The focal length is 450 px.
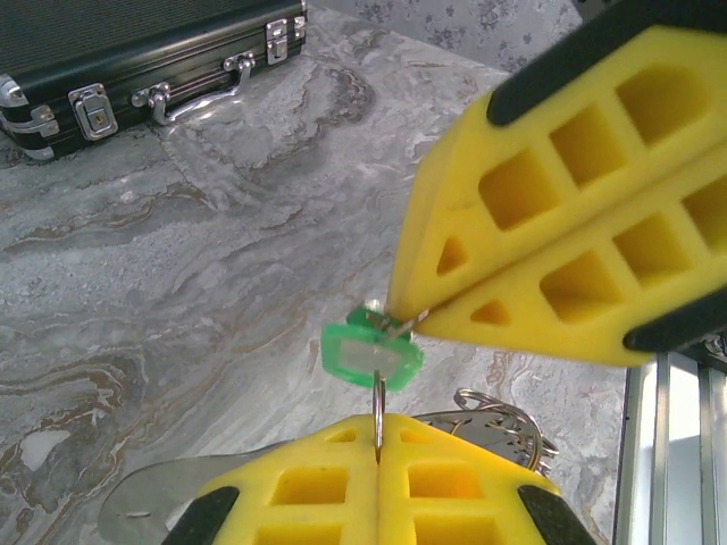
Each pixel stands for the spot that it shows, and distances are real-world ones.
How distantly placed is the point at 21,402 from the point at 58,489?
0.182ft

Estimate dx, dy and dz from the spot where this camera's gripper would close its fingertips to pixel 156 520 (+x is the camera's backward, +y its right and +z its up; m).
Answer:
(-0.122, -0.105, -0.086)

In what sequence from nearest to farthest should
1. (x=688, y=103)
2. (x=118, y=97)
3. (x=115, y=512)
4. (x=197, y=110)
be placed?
(x=688, y=103)
(x=115, y=512)
(x=118, y=97)
(x=197, y=110)

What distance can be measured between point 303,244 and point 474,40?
1.551 feet

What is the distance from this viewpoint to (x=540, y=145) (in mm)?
67

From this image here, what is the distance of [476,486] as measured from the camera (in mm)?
66

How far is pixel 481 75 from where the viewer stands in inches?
21.56

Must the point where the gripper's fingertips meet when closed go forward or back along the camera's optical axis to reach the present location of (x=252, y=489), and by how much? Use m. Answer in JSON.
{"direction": "back", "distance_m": 0.029}

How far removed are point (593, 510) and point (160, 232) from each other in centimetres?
33.1

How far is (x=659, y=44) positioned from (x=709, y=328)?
0.044 metres

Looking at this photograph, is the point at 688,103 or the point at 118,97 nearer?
the point at 688,103

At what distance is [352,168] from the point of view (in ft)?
1.312

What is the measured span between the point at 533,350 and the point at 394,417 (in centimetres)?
3.0

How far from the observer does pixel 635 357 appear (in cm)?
7.4

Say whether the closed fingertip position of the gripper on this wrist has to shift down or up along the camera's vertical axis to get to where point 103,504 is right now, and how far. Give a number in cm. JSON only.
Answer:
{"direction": "down", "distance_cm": 7.8}

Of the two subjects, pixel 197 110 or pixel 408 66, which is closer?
pixel 197 110

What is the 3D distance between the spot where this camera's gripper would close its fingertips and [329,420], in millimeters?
174

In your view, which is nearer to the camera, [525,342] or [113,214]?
[525,342]

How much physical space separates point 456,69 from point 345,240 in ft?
1.070

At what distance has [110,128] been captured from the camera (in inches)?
13.94

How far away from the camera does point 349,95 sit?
0.473 meters

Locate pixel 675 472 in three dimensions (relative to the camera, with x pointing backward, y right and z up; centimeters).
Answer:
(-27.1, 18.8, -12.3)

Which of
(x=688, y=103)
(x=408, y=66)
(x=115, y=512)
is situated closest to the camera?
(x=688, y=103)

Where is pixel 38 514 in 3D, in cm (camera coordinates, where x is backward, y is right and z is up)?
(-20.9, -15.7, -11.5)

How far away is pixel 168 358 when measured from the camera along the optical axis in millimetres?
266

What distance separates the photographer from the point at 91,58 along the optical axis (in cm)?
32.8

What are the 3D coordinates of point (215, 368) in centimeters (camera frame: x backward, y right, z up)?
(-26.7, -9.2, -5.7)
